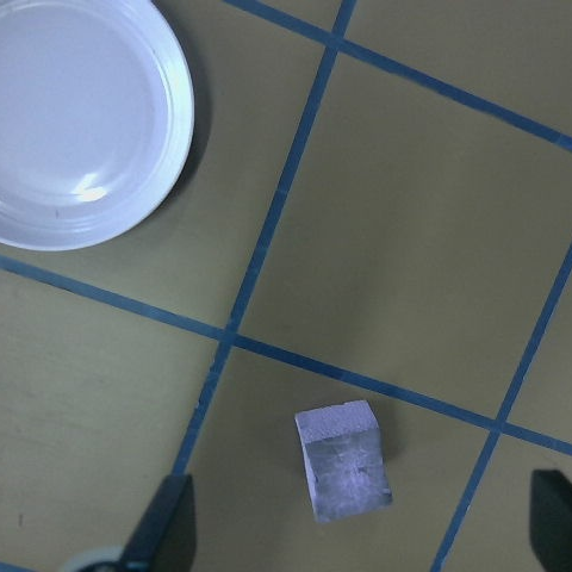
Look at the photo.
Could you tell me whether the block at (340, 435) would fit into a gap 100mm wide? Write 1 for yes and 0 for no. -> 1
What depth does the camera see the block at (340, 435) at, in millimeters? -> 392mm.
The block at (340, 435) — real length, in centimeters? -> 8.2cm.
